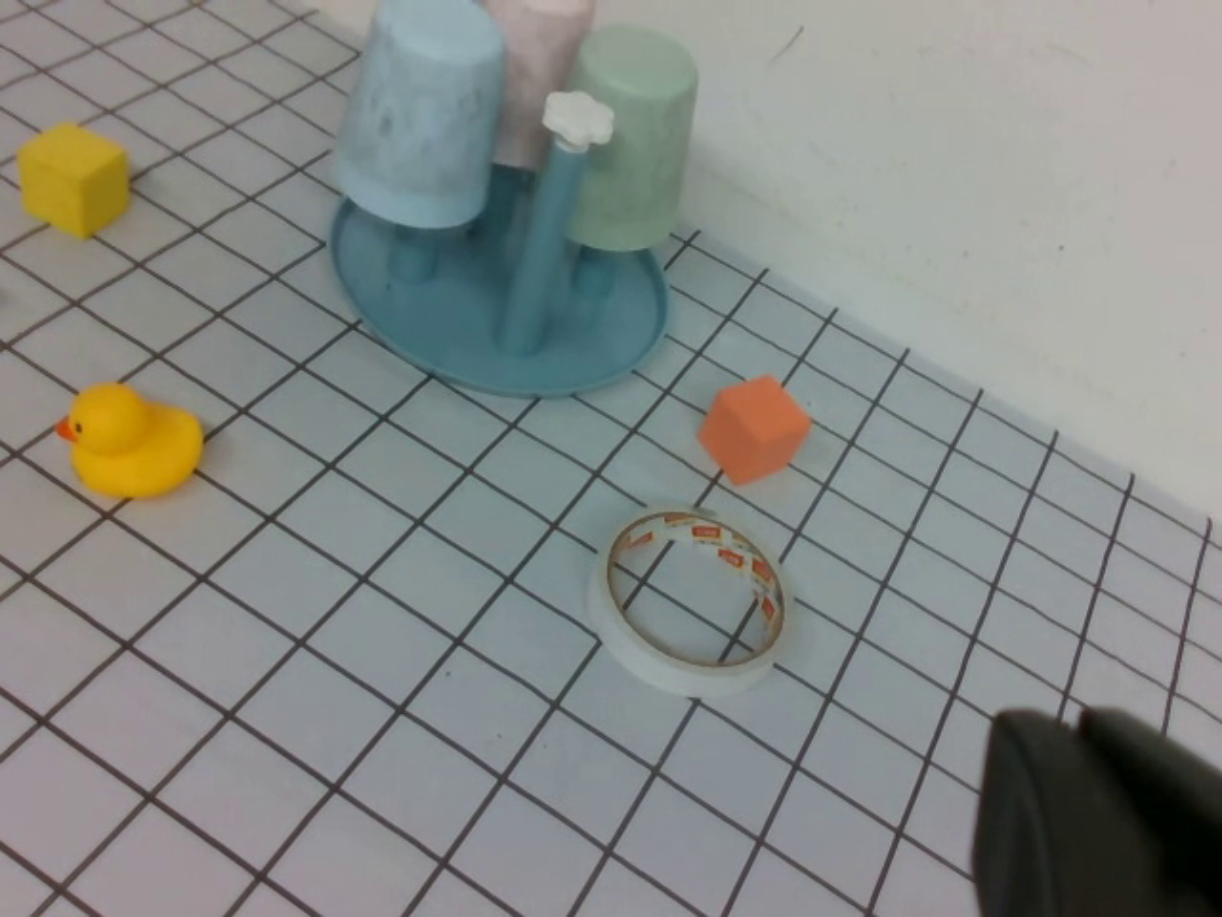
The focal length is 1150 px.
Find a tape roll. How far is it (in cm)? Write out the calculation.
Location: (701, 530)
Edges: (598, 556), (777, 646)
Span in the image = √((777 - 598)² + (646 - 556)²) = 200 px
Actual span ≈ 8.9 cm
Distance = focal length · actual span / span in the image = 1150 · 8.9 / 200 = 51.2 cm
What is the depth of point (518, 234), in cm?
64.7
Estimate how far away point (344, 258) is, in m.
0.605
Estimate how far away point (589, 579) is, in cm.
52.2
